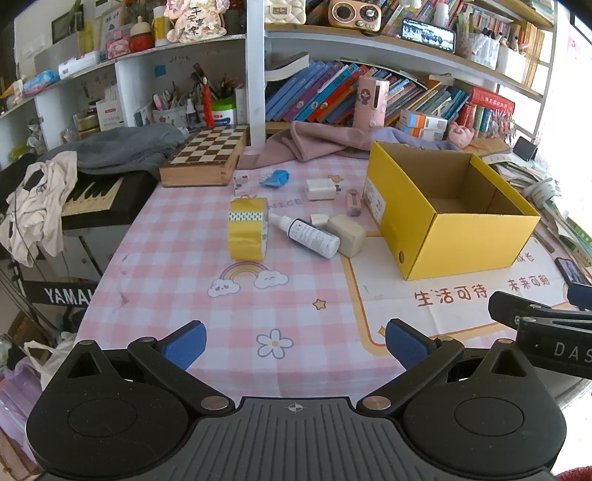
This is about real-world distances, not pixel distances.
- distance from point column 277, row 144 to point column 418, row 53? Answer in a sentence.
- The direct distance between point column 277, row 144 and point column 418, row 53 works out to 20.8 inches.
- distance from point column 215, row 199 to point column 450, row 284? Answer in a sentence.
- The direct distance between point column 215, row 199 and point column 450, row 284 works out to 16.9 inches.
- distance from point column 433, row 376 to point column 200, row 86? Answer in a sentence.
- The direct distance between point column 433, row 376 and point column 200, row 86 works out to 37.5 inches.
